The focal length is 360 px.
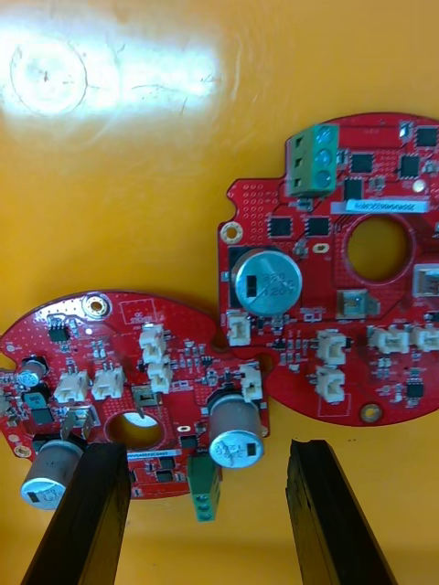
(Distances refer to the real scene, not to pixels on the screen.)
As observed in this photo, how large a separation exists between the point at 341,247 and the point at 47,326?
0.088 meters

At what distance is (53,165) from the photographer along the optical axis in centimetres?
10.5

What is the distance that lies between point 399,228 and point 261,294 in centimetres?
5.3

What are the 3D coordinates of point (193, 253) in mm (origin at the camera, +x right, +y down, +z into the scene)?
(-5, -9, 112)

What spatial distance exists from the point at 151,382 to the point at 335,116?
0.301 ft

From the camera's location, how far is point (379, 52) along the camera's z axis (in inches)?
3.74

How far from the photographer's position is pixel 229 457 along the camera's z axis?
4.12 inches

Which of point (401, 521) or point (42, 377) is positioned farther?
point (401, 521)

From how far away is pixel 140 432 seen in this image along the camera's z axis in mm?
130

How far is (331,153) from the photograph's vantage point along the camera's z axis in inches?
3.33

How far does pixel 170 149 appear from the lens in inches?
4.06

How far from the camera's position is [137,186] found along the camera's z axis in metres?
0.107

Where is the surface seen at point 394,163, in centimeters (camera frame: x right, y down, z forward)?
(5.1, -3.4, 9.9)

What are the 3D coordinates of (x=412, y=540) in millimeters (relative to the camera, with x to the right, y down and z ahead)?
(83, 106, 147)

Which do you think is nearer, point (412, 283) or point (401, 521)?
point (412, 283)

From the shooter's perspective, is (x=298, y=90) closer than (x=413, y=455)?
Yes

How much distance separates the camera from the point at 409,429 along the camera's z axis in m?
0.130

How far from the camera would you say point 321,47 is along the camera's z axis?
3.73 inches

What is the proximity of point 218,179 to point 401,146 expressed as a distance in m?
0.052
